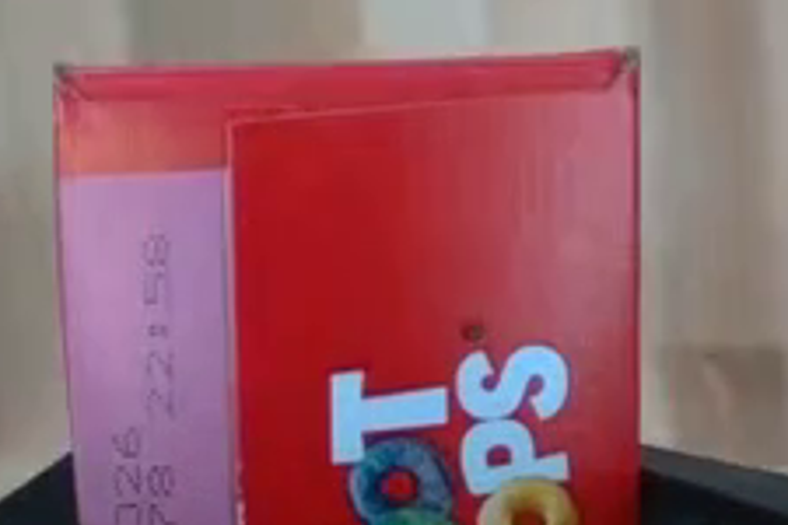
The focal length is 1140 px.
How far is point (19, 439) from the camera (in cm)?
27.0
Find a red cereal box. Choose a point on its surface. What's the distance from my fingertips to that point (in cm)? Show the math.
Where the fingertips would meet: pixel (336, 493), depth ≈ 11.0 cm
Red cereal box: pixel (348, 225), depth ≈ 8.2 cm
Ahead = object depth - fingertip depth = 8.2 - 11.0 = -2.8 cm
Right of the fingertips ≈ -0.2 cm
Down from the fingertips ≈ -2.4 cm
Total distance = sqrt(ahead^2 + right^2 + down^2) = sqrt((-2.8)^2 + (-0.2)^2 + (-2.4)^2) = 3.7 cm
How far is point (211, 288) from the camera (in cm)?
8.2
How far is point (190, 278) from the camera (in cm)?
8.2
